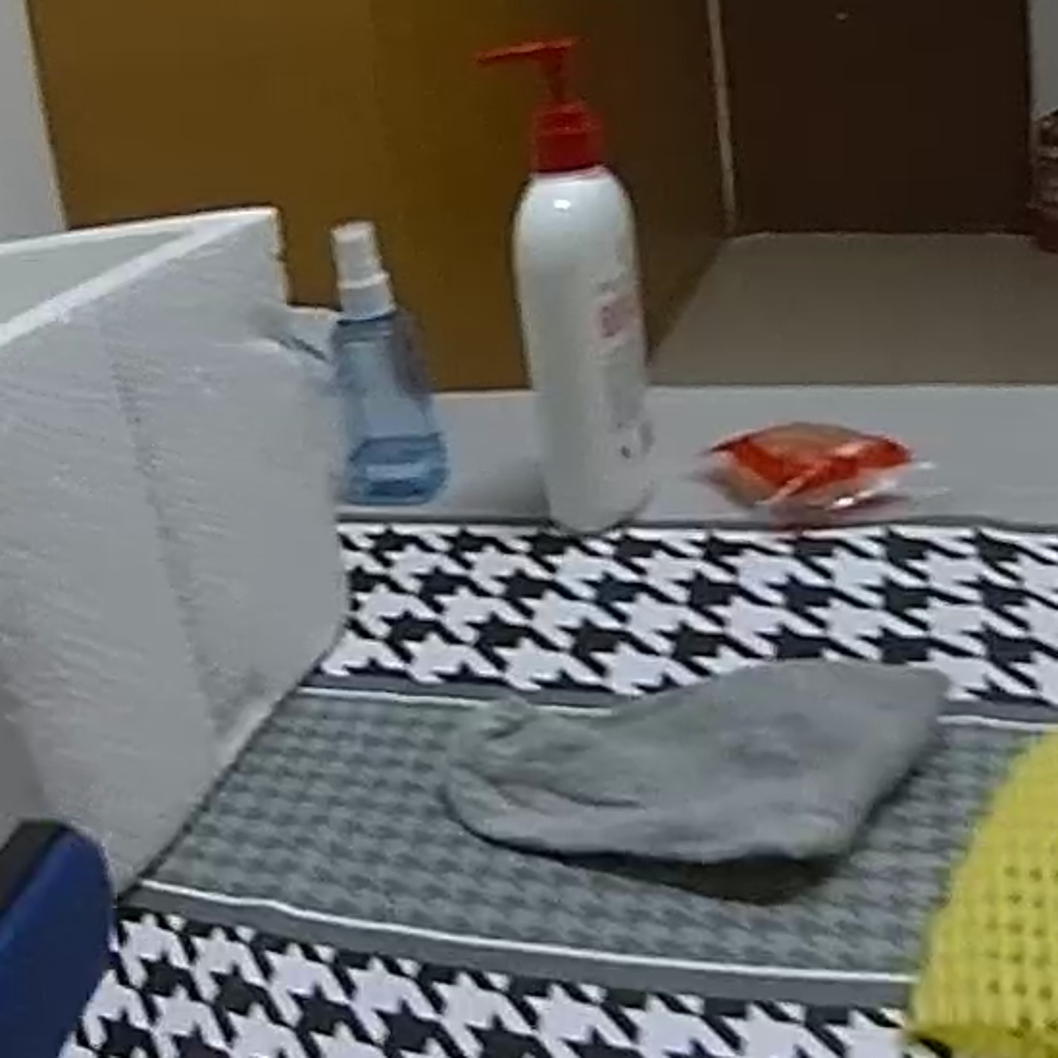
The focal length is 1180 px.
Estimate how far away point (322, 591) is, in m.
0.42
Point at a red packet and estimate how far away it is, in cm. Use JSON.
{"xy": [812, 466], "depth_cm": 47.4}
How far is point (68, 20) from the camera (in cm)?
154.3
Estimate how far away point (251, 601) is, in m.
0.37
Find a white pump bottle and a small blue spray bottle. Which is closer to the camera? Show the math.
White pump bottle: at (581, 322), depth ≈ 45.5 cm
Small blue spray bottle: at (385, 399), depth ≈ 53.0 cm
Comparison: 45.5 < 53.0
Answer: white pump bottle
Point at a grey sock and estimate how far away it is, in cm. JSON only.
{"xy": [703, 758], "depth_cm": 32.9}
